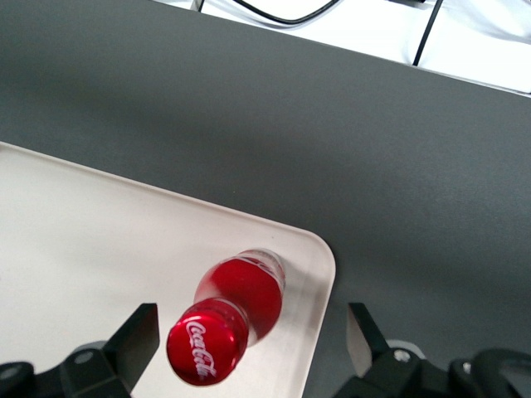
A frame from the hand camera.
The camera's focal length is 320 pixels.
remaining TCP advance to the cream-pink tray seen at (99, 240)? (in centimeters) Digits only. 15.7
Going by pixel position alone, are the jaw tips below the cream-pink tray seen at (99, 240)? yes
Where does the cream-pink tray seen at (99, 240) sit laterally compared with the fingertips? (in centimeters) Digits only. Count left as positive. 15.7
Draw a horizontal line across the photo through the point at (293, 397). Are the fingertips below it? no
